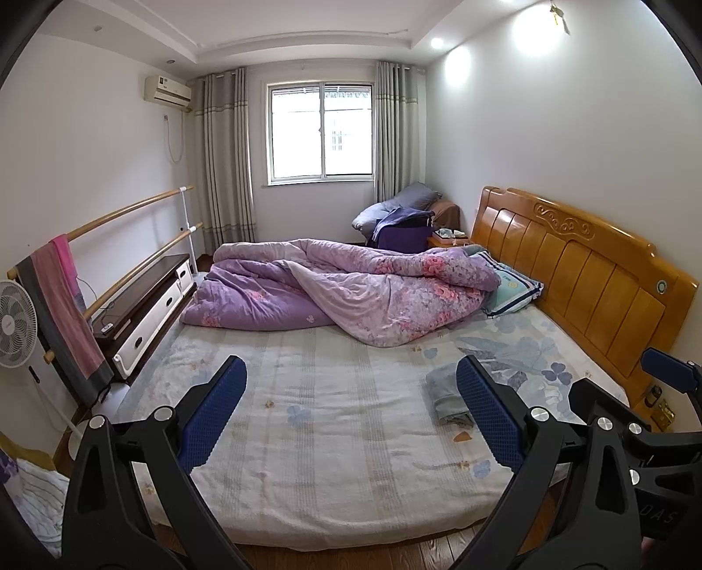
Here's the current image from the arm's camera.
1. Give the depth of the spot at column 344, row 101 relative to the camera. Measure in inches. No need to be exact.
102
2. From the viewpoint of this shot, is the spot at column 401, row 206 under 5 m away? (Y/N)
Y
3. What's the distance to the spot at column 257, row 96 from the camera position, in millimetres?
2367
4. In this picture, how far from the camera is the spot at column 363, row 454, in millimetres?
542
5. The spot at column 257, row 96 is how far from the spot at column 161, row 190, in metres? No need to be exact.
1.47
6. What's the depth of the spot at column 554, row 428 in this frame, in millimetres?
66
